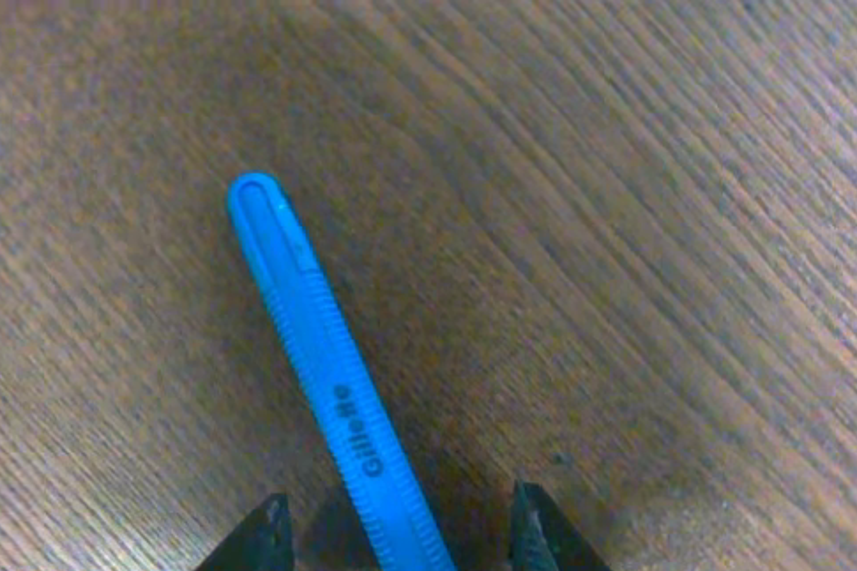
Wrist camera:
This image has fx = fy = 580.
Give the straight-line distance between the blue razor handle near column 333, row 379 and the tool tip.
2.6 centimetres
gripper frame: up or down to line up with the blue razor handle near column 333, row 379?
up
